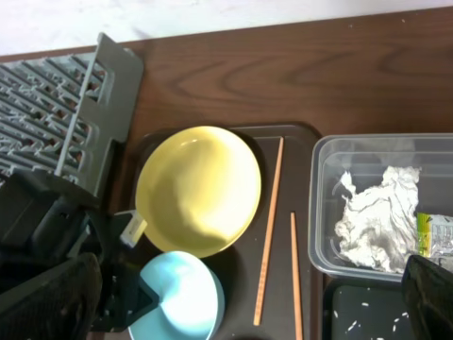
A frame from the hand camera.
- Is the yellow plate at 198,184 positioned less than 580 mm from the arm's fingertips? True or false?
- True
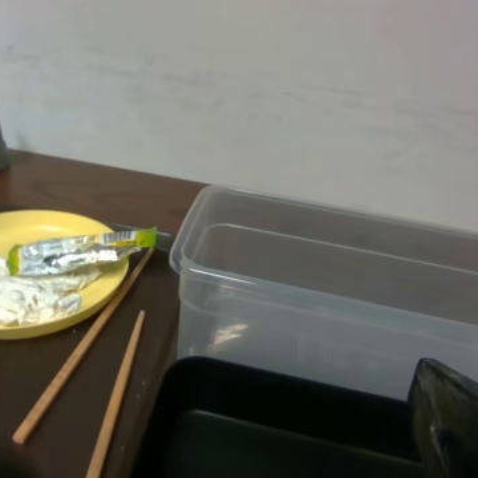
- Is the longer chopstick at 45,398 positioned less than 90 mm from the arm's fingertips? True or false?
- False
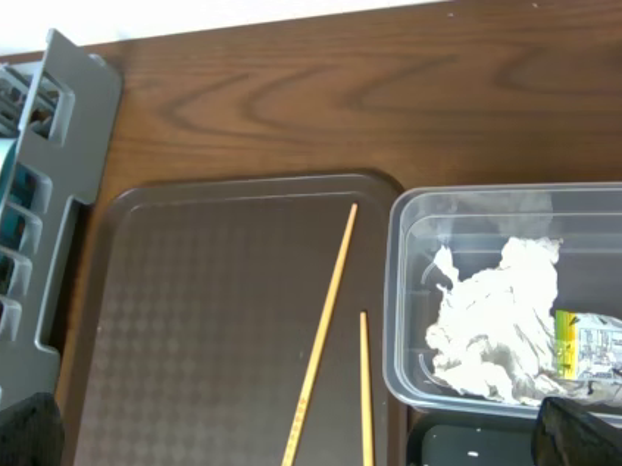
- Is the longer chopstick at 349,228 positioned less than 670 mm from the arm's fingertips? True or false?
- True
